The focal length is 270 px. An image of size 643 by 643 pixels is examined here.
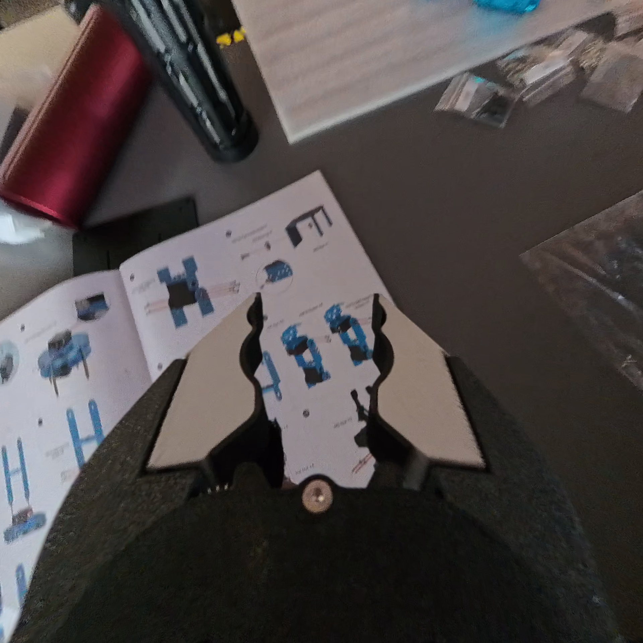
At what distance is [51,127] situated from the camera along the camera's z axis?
0.230 metres

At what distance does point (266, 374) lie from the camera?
8.51 inches

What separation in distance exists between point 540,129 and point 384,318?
254mm

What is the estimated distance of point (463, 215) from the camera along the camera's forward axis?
0.224 m

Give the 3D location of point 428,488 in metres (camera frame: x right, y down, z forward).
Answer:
(0.026, 0.040, 0.065)

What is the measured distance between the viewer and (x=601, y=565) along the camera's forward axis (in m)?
0.167

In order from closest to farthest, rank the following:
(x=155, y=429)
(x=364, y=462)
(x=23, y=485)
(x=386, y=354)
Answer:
(x=155, y=429)
(x=386, y=354)
(x=364, y=462)
(x=23, y=485)

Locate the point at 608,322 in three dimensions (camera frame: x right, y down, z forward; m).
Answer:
(0.205, 0.001, 0.193)

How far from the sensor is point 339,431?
20.1 cm

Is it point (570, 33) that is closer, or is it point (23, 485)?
point (23, 485)

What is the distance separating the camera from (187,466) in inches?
2.39

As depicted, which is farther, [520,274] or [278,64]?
[278,64]

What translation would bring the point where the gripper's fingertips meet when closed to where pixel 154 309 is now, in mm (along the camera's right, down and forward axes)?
(-146, 4, 83)

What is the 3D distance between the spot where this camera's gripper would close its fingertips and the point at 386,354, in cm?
6.3

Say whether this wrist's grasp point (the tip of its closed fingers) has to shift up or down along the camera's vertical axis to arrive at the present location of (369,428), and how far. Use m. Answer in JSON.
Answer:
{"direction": "down", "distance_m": 0.047}

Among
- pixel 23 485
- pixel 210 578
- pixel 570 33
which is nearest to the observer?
pixel 210 578

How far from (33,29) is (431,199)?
548 millimetres

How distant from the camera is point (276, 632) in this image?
0.122ft

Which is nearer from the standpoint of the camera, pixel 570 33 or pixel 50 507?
pixel 50 507

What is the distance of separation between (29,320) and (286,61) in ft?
1.155

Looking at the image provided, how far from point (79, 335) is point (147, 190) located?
0.502ft

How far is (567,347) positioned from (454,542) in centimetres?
21.4

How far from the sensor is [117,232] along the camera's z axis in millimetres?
266

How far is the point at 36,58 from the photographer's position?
0.331m

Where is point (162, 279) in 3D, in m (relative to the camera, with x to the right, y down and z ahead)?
(-0.142, -0.038, 0.241)

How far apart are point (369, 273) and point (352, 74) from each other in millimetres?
204

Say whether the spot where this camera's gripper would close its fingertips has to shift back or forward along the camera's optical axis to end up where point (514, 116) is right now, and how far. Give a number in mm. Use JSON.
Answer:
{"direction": "forward", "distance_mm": 83}
